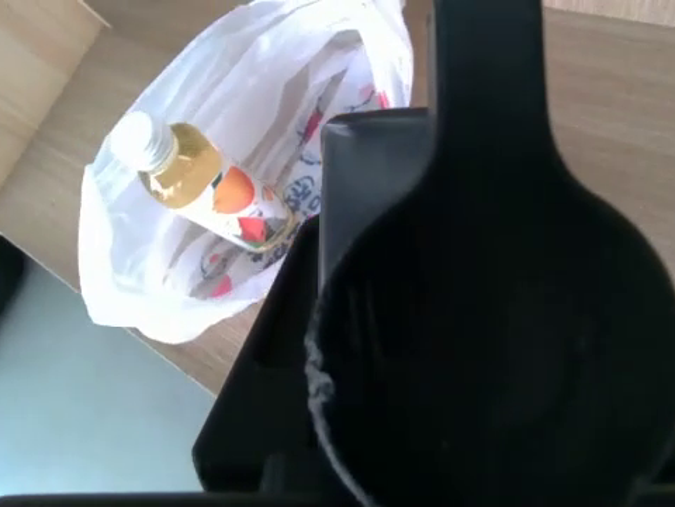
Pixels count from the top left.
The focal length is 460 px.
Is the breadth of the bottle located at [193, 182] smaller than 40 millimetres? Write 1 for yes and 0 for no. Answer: 0
